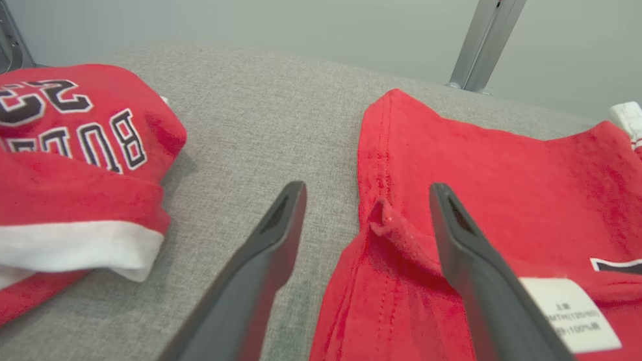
How much extra distance from the camera does the spot at pixel (x=620, y=195) have compared with the spot at pixel (x=279, y=248)? I need it in inches. Answer: 3.5 inches.
For this image, is the spot at pixel (x=425, y=286) less than 10 inches away from the camera? Answer: Yep.
Camera-to-white label at pixel (x=569, y=315) range? I need it in inches. Answer: 4.3 inches.
depth from camera for the spot at pixel (x=529, y=75)
I need it in inches. Answer: 21.8 inches.
At what distance from the camera does the red cloth at pixel (x=591, y=211) appear? I need it in inches. Answer: 7.0 inches.
How far is the spot at pixel (x=202, y=212) from where the picture was taken? I need it in inches. Answer: 6.6 inches.
